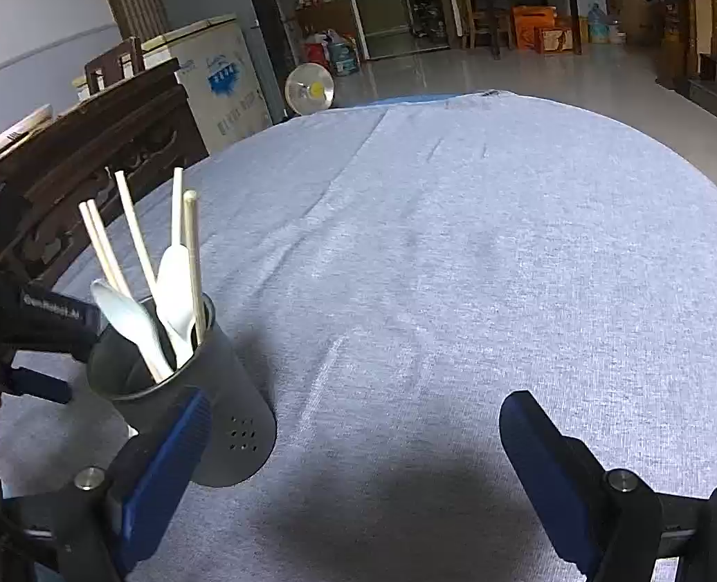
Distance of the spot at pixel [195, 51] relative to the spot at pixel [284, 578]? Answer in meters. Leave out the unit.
2.106
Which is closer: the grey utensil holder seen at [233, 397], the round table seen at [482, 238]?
grey utensil holder
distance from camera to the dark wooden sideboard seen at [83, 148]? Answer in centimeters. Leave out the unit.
59.5
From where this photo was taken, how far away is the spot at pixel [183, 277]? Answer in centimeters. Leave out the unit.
20.8
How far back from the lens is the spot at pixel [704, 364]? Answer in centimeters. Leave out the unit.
21.0
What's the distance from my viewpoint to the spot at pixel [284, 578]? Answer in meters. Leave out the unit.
0.187
